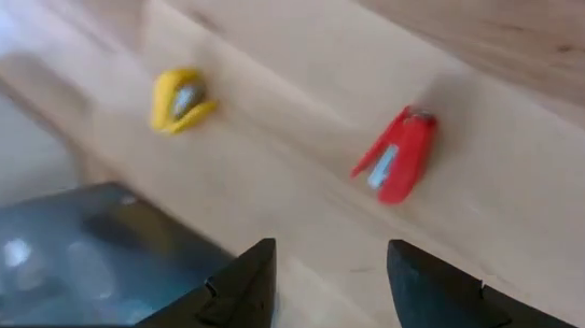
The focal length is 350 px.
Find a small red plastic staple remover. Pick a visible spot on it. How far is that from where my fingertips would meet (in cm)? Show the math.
Where the fingertips would meet: pixel (341, 257), depth ≈ 11.0 cm
Small red plastic staple remover: pixel (401, 145), depth ≈ 13.9 cm
Ahead = object depth - fingertip depth = 13.9 - 11.0 = 2.9 cm
Right of the fingertips ≈ 2.6 cm
Down from the fingertips ≈ -3.9 cm
Distance = √(ahead² + right² + down²) = √(2.9² + 2.6² + (-3.9)²) = 5.5 cm
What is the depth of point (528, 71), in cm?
12.2
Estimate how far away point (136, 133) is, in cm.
24.6
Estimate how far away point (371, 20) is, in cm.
14.2
